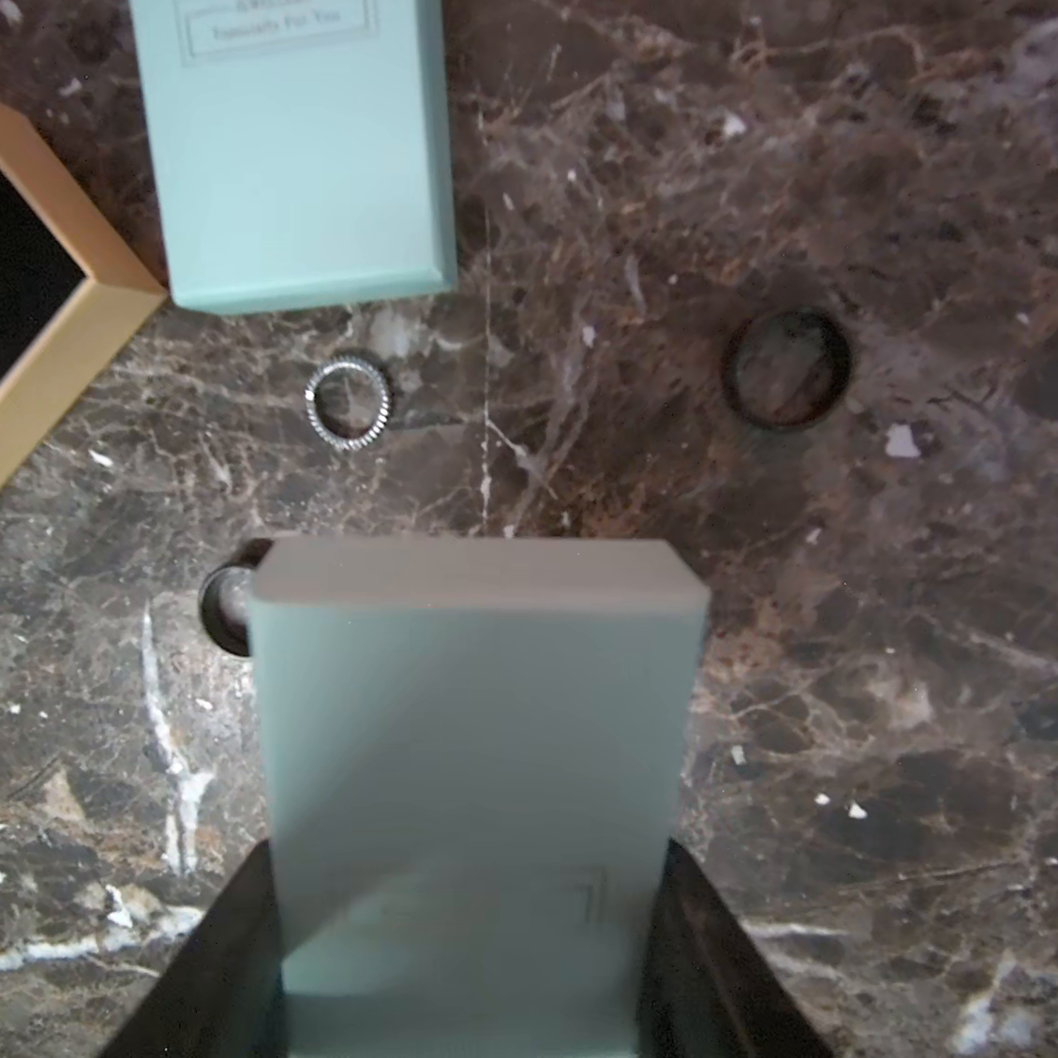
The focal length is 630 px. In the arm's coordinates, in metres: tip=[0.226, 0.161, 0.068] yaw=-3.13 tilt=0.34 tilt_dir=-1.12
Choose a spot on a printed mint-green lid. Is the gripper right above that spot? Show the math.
Printed mint-green lid: pixel (302, 128)
Spot straight below the gripper: (464, 871)
Offset right in the picture ≈ -0.033 m
Offset up in the picture ≈ 0.107 m
Picture right, in the arm's axes = (cos(yaw), sin(yaw)) = (cos(-3.13), sin(-3.13)) = (-1.000, -0.012)
Picture up, in the arm's axes = (-sin(yaw), cos(yaw)) = (0.012, -1.000)
Move = offset right · picture right + offset up · picture up = -0.033 · (-1.000, -0.012) + 0.107 · (0.012, -1.000) = (0.034, -0.107) m
Goal = tip + move = (0.226, 0.161) + (0.034, -0.107) = (0.260, 0.054) m
Length of the move = √(0.034² + (-0.107)²) = 0.112 m
Lined up (within 0.02 m)? 0.112 ≥ 0.02, so no
